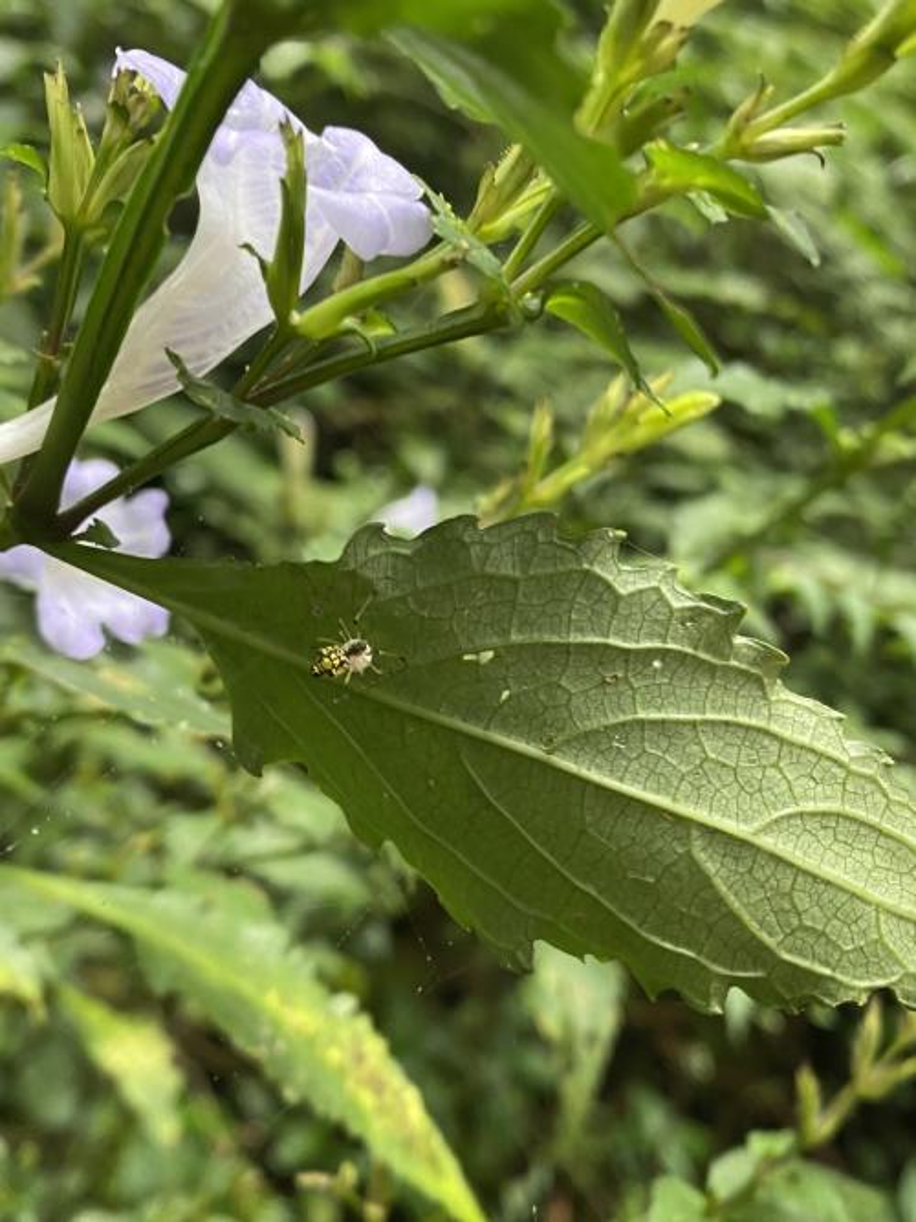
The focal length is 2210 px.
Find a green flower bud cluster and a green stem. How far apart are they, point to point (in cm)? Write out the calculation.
Green flower bud cluster: at (99, 165), depth ~ 27.6 cm
Green stem: at (277, 394), depth ~ 26.6 cm
Difference across the image ~ 3.8 cm
Depth difference = 27.6 - 26.6 = 1.0 cm
Distance = sqrt(difference across the image**2 + depth difference**2) = sqrt(3.8**2 + 1.0**2) = 3.9 cm
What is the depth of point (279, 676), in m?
0.279
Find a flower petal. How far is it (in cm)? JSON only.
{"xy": [367, 196], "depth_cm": 27.1}
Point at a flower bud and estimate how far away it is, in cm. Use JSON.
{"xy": [66, 151], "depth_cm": 27.4}
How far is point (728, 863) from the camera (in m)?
0.268
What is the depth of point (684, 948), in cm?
26.6
